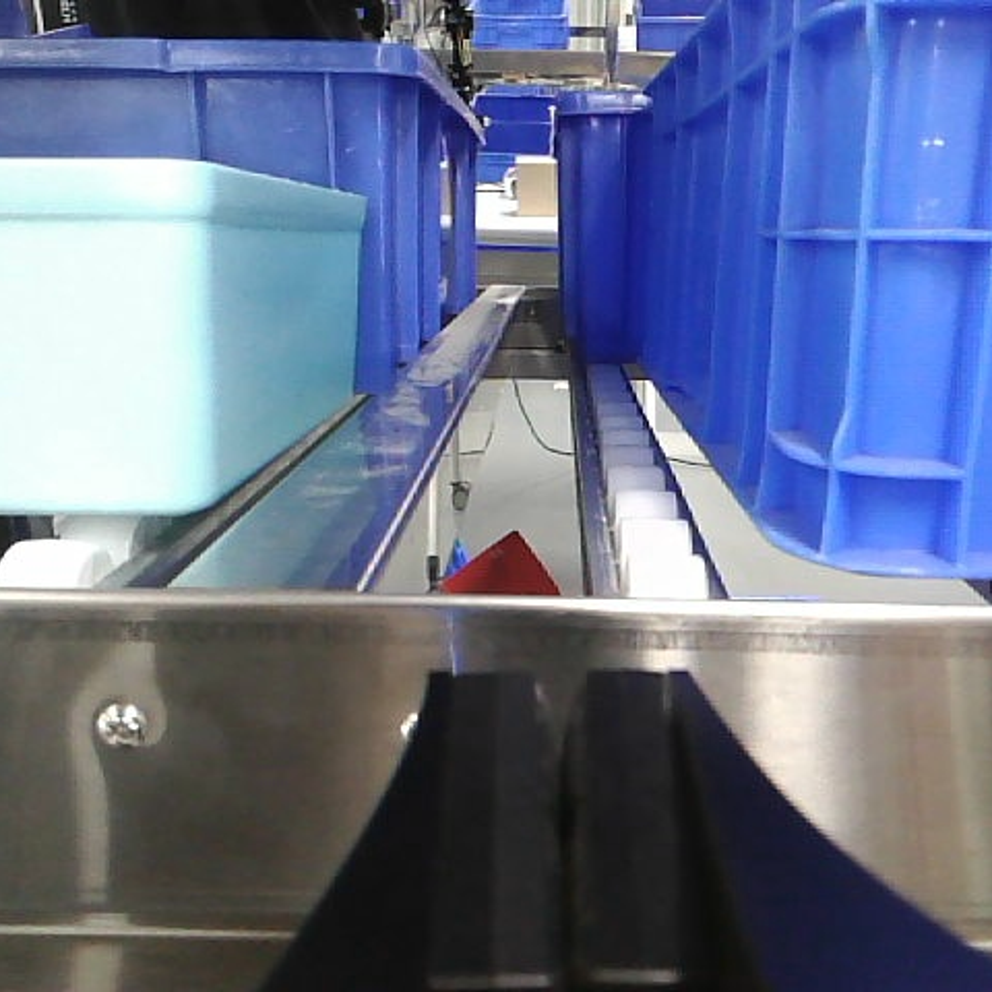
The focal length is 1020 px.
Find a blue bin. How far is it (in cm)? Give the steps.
Location: (598, 118)
Edges: (591, 360), (603, 92)
Apparent span = √((603 − 591)² + (360 − 92)²) = 268 px
Actual span ≈ 17.2 cm
Distance = focal length × actual span ÷ apparent span = 1020 × 17.2 ÷ 268 = 65.5 cm
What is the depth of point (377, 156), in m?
0.50
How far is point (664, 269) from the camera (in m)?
0.55
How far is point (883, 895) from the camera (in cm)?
7.2
